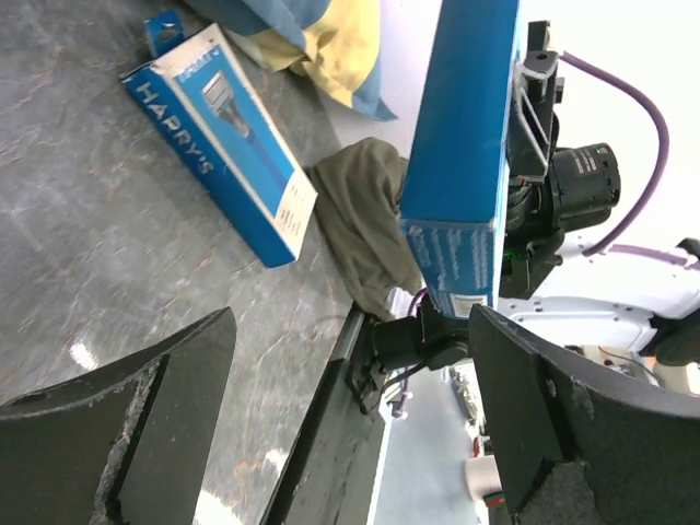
I need to know if the held box at (x=464, y=143) is closer than 40 centimeters to the camera. Yes or no?
yes
Note to self: check how much farther pixel (x=399, y=139) is from the camera than pixel (x=80, y=397).
The gap is 67 centimeters.
Work out whether pixel (x=142, y=152) or pixel (x=260, y=72) is the more distant one.
Pixel (x=260, y=72) lies farther out.
Any idea how far pixel (x=480, y=501) is from the held box at (x=464, y=143)?
approx 81 centimeters
Pixel (x=606, y=129) is it farther from camera than pixel (x=473, y=470)? Yes or no?
no
Depth to pixel (x=480, y=501), please.
Depth: 79 centimeters.
